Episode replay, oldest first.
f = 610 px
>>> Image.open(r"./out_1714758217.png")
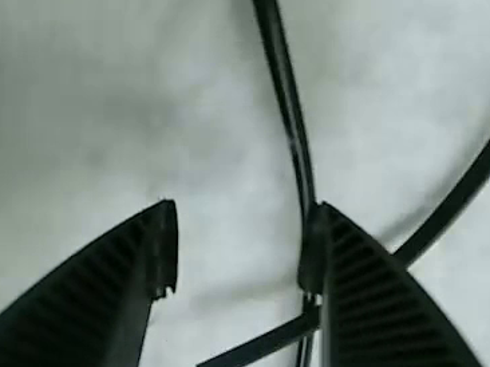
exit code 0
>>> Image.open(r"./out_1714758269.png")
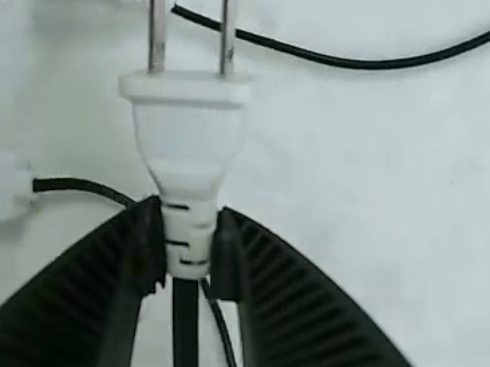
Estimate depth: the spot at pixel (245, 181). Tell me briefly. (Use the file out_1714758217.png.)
Estimated at 5.8 inches.
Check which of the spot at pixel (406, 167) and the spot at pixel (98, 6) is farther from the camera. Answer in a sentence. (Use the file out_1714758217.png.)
I think the spot at pixel (406, 167).
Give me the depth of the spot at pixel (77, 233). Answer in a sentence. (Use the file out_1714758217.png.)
That's 5.7 inches.
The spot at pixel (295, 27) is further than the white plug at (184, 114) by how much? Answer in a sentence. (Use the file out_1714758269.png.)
The spot at pixel (295, 27) is 3.7 inches farther back.
